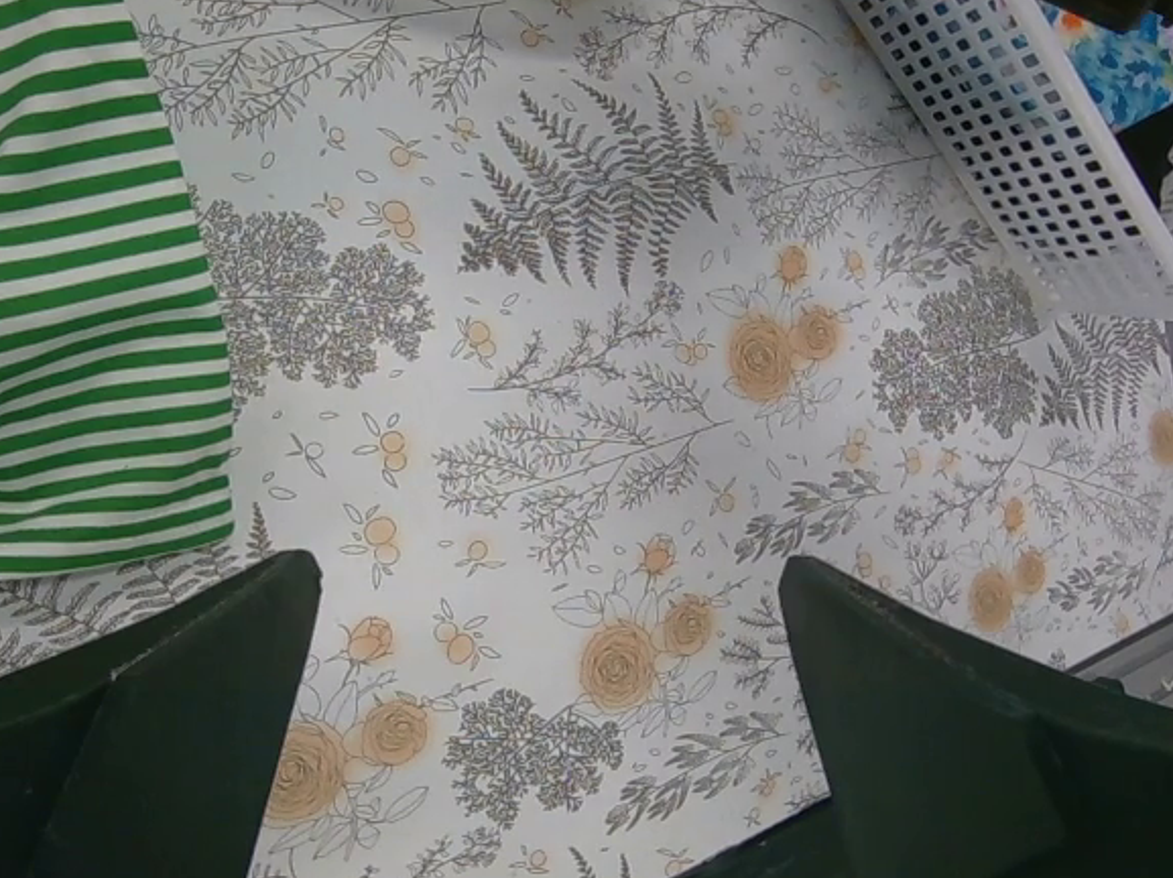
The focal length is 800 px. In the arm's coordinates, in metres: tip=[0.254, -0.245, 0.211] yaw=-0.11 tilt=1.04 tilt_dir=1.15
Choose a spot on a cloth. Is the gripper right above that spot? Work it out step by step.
Cloth: pixel (76, 409)
Spot straight below the gripper: (334, 556)
Gap right in the image ≈ -0.090 m
Gap up in the image ≈ 0.047 m
Image right, in the arm's axes = (cos(yaw), sin(yaw)) = (cos(-0.11), sin(-0.11)) = (0.994, -0.110)
Image up, in the arm's axes = (-sin(yaw), cos(yaw)) = (0.110, 0.994)
Move = gap right × image right + gap up × image up = -0.090 × (0.994, -0.110) + 0.047 × (0.110, 0.994) = (-0.084, 0.057) m
New position = tip + move = (0.254, -0.245) + (-0.084, 0.057) = (0.170, -0.188) m
Distance to move = √((-0.084)² + 0.057²) = 0.102 m
Lined up (within 0.02 m)? 0.102 ≥ 0.02, so no
